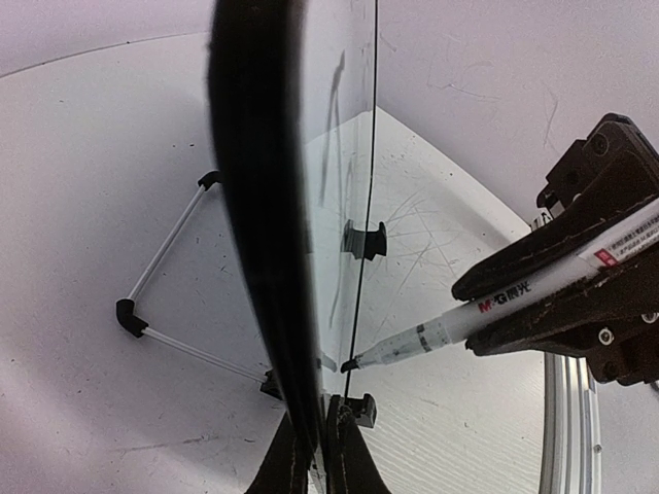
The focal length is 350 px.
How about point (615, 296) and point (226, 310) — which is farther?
point (226, 310)

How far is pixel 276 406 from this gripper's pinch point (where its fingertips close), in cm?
12.0

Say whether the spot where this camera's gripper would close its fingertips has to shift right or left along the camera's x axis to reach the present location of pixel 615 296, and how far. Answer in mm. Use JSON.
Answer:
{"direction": "right", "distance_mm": 77}

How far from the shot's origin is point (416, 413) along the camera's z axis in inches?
9.28

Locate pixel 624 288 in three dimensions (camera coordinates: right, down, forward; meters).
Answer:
(0.081, 0.013, 0.069)

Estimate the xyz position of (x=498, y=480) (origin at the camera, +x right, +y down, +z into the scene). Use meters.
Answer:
(0.148, 0.199, 0.218)

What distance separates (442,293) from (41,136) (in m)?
0.42

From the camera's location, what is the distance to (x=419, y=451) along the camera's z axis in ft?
0.70

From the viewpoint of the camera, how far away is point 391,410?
230mm

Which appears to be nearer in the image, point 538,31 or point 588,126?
point 538,31

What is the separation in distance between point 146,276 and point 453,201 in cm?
43.5

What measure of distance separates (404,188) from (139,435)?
40.6 centimetres

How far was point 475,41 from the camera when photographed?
20.44 inches

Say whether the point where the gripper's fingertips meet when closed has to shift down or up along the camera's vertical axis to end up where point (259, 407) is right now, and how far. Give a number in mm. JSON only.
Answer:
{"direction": "down", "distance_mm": 49}

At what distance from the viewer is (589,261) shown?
7.2 centimetres

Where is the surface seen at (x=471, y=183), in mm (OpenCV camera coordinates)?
(270, -102, 587)

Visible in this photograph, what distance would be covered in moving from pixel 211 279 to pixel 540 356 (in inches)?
14.86

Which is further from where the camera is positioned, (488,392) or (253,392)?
(488,392)

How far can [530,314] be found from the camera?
0.08 metres

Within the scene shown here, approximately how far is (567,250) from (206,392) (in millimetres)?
191

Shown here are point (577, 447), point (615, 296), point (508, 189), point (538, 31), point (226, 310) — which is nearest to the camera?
point (615, 296)

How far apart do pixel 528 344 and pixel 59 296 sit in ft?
0.79

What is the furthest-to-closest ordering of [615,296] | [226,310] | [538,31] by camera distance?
[538,31], [226,310], [615,296]

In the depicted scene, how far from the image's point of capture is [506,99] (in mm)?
542

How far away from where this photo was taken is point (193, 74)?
42.1cm

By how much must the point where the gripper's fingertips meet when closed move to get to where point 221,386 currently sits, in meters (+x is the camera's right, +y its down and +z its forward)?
(-0.059, 0.035, 0.098)

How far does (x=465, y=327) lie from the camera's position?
0.08 m
